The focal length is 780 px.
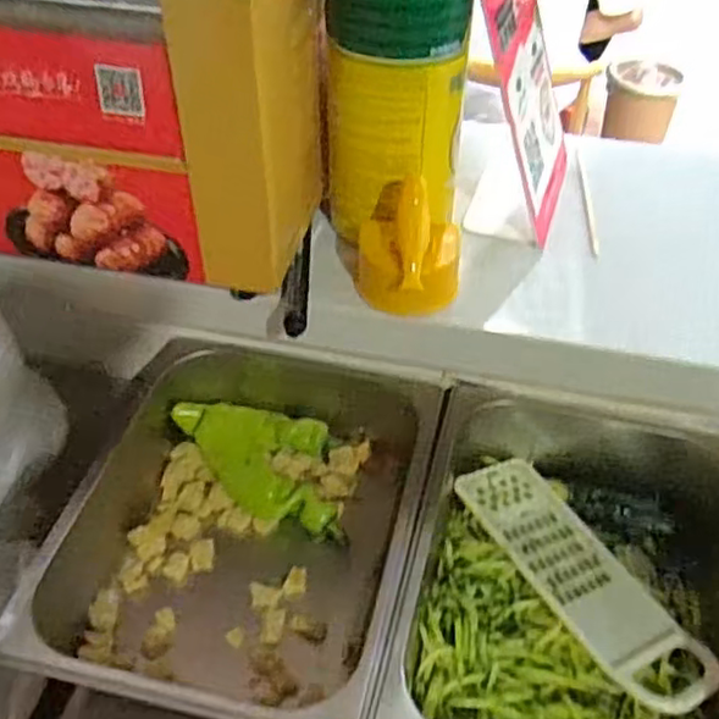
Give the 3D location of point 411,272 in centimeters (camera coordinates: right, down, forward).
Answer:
(3.5, -5.7, 51.4)

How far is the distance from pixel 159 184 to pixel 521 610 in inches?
16.44

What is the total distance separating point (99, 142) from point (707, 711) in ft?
1.912

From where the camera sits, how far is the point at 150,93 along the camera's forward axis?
0.469 m

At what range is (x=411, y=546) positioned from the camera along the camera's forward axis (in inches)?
23.37

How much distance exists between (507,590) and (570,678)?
0.080m

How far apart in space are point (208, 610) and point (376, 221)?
371mm

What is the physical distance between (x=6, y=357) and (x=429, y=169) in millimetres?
332

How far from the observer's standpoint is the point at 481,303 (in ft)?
1.855

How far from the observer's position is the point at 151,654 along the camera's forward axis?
619 mm

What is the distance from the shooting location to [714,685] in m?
0.565

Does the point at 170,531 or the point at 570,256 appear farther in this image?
the point at 170,531

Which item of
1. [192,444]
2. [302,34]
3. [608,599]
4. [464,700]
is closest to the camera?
[302,34]

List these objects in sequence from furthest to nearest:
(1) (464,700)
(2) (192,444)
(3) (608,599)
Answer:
(2) (192,444) → (3) (608,599) → (1) (464,700)

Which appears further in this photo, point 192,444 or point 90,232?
point 192,444

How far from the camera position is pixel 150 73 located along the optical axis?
46.4 cm

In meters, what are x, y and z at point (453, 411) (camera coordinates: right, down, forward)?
(0.082, 0.046, 0.682)

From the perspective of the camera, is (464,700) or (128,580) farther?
(128,580)

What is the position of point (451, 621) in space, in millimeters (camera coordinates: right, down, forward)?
(72, 205, 609)

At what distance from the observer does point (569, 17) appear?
5.989 feet

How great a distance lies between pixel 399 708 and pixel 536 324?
0.907 feet

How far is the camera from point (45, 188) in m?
0.525

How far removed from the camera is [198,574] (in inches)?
26.82
